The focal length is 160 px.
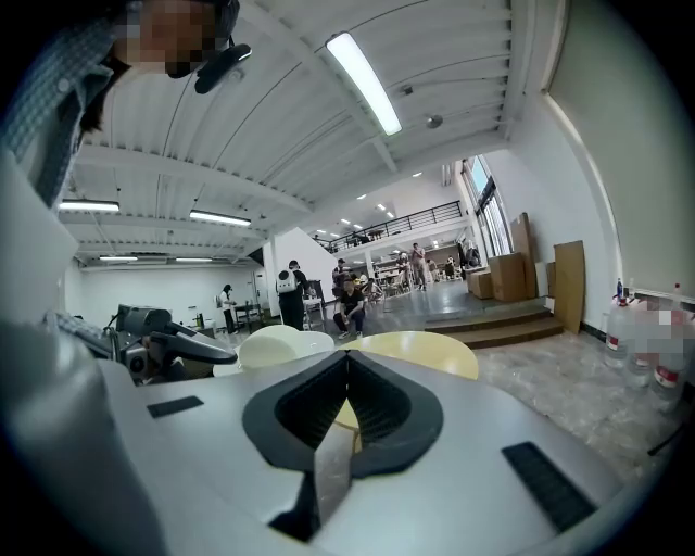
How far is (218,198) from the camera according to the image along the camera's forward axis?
2.277 metres

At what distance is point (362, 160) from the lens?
2.237m

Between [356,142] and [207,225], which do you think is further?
[207,225]

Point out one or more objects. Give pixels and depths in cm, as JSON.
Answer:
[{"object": "table", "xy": [418, 353], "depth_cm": 55.4}]

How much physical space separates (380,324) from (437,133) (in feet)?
10.083

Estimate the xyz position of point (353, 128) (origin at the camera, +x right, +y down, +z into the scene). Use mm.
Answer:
(58, -1733, 1602)

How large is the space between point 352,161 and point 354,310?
7.950 feet

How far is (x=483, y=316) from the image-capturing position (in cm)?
182.7

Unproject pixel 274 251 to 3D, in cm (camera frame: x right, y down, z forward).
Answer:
(-194.7, -55.6, 406.1)

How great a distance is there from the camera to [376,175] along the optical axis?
255.2 cm

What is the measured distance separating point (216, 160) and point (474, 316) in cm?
401.9

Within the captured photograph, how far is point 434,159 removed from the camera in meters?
2.025

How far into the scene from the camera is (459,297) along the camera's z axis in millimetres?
2956

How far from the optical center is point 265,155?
174.9 cm

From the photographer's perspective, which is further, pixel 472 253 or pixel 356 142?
pixel 472 253

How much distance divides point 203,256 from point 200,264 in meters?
0.352

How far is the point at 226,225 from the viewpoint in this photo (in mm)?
3345

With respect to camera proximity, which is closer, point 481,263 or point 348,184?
point 348,184
